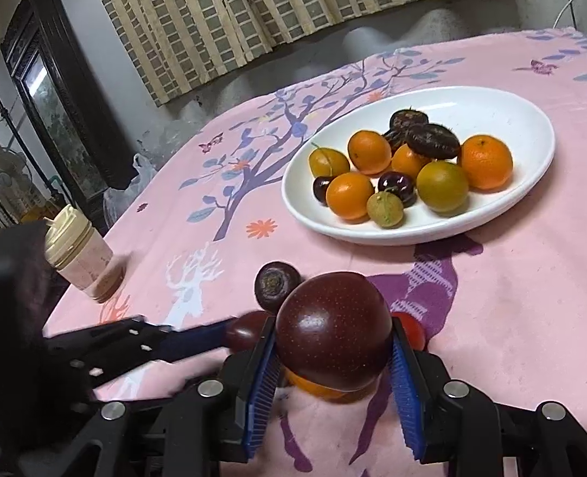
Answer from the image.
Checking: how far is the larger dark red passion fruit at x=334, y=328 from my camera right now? 10.0 cm
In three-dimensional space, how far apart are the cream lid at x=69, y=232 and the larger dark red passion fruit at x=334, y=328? 39.8 cm
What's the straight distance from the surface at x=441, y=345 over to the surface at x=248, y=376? 12.4 cm
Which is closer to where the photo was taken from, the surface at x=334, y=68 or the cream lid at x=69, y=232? the cream lid at x=69, y=232
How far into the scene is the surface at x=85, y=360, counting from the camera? 15.4 cm
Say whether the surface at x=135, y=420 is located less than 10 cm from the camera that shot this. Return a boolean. true
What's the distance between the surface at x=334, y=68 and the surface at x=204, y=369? 110.8 cm
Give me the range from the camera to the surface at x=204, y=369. 23.5 cm
